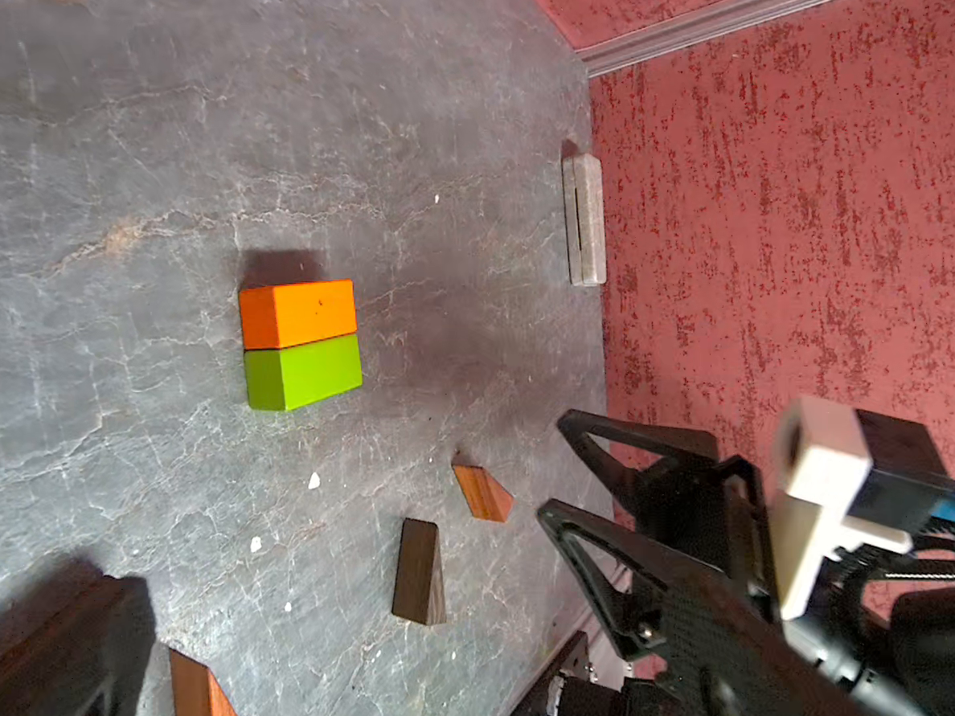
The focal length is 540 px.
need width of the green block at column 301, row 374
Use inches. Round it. approximately 1 inch
